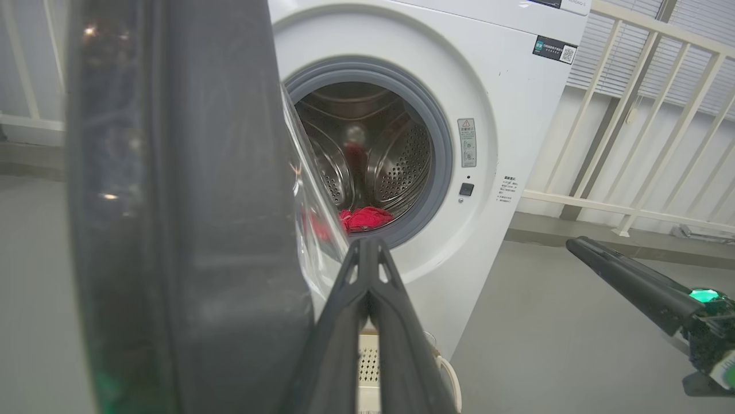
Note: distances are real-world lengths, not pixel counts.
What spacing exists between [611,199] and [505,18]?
1.653 metres

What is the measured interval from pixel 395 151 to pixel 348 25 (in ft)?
1.461

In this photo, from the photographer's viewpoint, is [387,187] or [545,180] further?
[545,180]

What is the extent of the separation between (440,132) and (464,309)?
0.378 m

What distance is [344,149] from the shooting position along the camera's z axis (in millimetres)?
820

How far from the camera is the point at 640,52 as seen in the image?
117.0cm

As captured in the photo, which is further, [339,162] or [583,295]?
[583,295]

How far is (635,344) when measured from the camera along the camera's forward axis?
0.886 meters

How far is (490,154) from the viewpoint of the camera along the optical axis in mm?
464

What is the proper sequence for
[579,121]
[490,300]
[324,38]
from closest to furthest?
[324,38]
[490,300]
[579,121]

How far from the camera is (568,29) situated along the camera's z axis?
37.6cm

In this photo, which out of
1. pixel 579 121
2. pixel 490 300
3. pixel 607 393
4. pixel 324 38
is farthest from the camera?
pixel 579 121

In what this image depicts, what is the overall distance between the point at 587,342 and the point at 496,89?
895 mm

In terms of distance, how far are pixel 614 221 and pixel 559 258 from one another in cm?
62.3

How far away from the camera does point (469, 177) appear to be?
19.24 inches

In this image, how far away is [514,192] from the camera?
0.485 metres

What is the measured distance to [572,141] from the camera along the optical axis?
4.584 ft

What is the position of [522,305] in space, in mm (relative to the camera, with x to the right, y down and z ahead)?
(548, 297, 990)

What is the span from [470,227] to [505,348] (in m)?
0.494

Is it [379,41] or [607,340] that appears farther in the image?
[607,340]

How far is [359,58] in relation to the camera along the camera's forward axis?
40.1cm

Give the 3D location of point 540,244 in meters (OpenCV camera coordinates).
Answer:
(0.916, 0.118, 1.480)

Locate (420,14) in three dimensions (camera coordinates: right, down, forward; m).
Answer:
(0.069, -0.280, 0.365)
